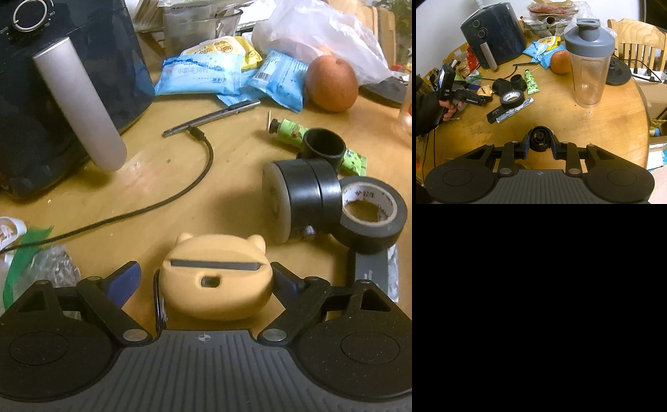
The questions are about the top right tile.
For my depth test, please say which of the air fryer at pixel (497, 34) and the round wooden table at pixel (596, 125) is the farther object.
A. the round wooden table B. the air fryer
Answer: B. the air fryer
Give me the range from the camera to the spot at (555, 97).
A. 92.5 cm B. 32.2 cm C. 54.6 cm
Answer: B. 32.2 cm
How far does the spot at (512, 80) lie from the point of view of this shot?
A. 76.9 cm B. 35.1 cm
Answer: B. 35.1 cm
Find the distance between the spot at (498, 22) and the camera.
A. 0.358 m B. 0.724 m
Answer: A. 0.358 m
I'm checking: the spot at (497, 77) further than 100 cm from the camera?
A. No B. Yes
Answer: A. No
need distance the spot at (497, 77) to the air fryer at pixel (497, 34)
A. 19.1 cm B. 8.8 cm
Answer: A. 19.1 cm
